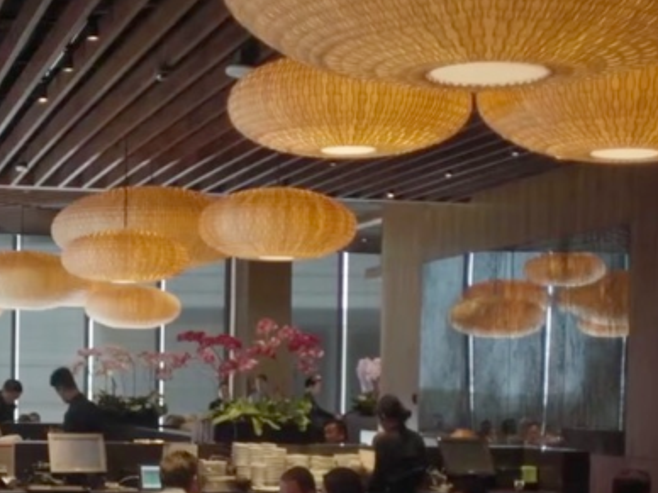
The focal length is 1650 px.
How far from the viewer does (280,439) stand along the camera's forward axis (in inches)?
444

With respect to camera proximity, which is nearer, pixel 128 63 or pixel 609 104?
pixel 609 104

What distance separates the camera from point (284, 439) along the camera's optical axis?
37.0 feet

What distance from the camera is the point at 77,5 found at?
9186 millimetres

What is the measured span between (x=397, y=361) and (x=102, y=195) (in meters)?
8.39

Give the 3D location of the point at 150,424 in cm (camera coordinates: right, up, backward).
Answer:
(-155, -154, -1419)

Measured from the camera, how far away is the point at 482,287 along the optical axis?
16698 millimetres

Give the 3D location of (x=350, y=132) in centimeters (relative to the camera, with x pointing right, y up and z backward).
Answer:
(8, 44, -646)

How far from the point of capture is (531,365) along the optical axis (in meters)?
15.8

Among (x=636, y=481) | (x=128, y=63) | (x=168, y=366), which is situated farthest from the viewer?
(x=168, y=366)

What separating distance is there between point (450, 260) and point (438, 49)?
14422 millimetres

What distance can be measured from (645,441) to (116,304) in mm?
7041

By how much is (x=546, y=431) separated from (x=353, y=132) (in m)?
9.35

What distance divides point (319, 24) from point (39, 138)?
404 inches

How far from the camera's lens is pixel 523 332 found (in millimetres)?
15847

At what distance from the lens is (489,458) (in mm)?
11541

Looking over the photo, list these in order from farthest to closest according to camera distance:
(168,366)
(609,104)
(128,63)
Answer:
(168,366) → (128,63) → (609,104)

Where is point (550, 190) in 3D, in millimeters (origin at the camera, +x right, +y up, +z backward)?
(2098, 527, -15716)

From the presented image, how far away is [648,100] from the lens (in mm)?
5794

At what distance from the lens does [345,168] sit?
627 inches

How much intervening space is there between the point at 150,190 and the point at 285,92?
5.22m

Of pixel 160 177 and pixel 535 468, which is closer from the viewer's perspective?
pixel 535 468

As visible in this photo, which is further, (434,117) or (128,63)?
(128,63)
